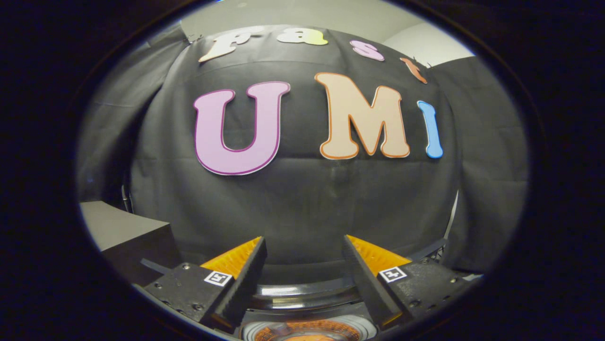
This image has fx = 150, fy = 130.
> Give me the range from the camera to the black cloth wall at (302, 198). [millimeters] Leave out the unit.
388
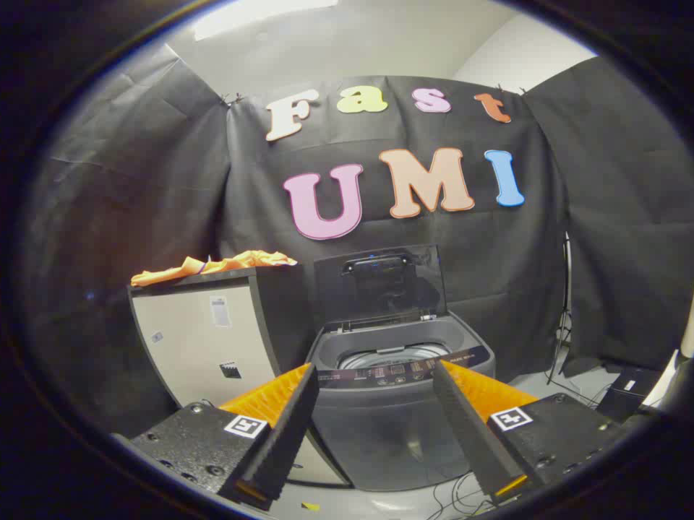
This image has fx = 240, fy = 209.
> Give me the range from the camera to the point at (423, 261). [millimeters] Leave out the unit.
622
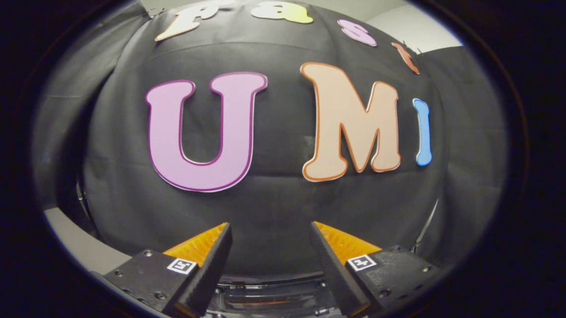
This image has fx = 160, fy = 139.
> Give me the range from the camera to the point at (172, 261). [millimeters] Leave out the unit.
56
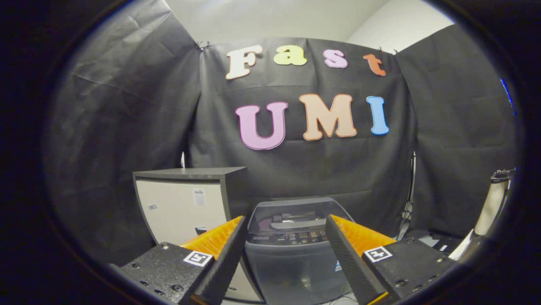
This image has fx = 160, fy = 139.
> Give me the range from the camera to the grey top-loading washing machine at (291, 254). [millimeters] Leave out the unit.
369
